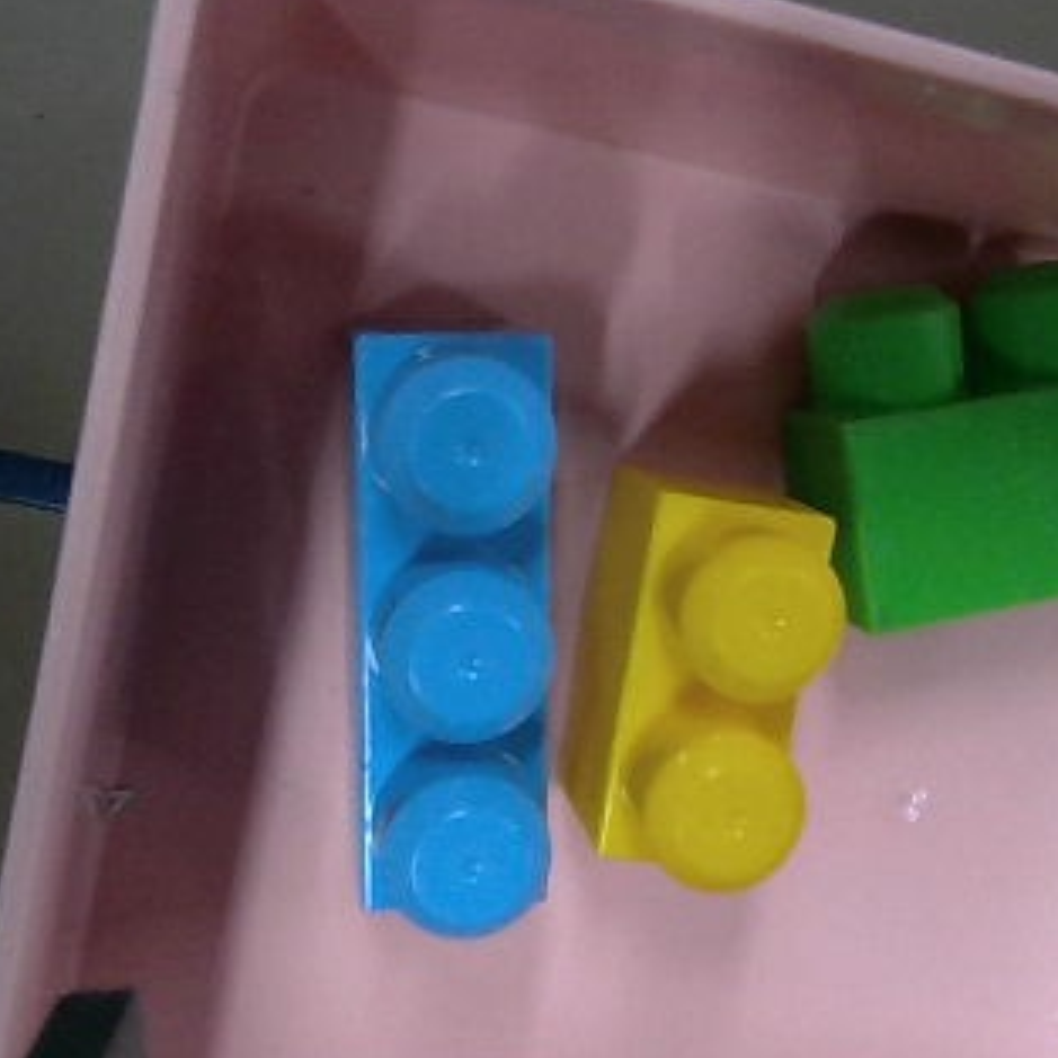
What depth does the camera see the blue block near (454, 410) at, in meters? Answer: I'd estimate 0.241 m.
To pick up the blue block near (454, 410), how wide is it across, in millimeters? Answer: It's about 32 mm across.
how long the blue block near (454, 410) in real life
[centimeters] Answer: around 9.5 cm
